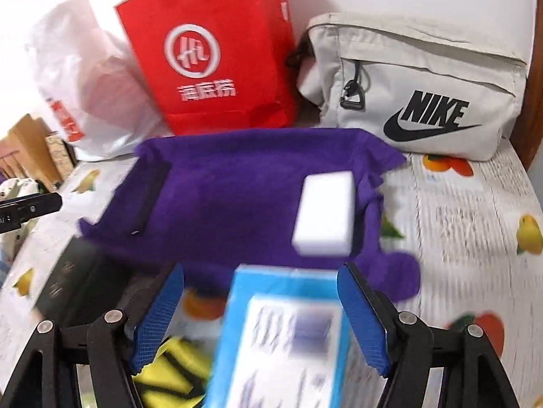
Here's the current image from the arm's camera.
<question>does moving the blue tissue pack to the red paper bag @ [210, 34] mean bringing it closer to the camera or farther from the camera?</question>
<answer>Farther.</answer>
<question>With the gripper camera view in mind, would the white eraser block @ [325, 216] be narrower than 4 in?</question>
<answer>Yes.</answer>
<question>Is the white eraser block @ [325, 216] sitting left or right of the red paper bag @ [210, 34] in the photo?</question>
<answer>Right.</answer>
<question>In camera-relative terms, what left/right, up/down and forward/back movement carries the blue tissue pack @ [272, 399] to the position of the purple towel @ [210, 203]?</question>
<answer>2.8 in to the left, then 4.6 in up, then 7.8 in forward.</answer>
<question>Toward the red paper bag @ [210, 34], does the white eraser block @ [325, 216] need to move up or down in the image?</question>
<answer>Up.</answer>
